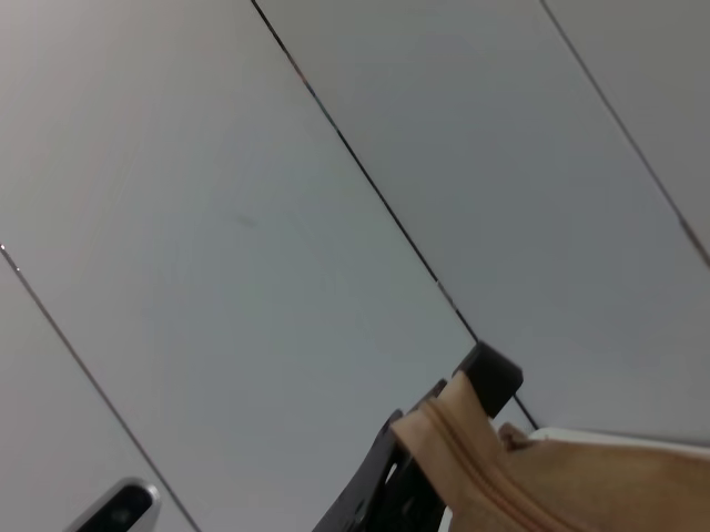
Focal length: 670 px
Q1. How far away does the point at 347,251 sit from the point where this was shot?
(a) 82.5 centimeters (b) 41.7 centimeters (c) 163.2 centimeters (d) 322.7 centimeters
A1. a

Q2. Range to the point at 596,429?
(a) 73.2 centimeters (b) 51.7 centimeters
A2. a

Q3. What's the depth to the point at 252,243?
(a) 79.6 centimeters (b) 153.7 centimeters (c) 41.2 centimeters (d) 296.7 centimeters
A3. a

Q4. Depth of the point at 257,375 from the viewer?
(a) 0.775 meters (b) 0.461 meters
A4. a

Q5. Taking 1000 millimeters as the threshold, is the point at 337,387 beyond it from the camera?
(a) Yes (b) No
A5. b

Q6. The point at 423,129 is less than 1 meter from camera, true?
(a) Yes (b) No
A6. a

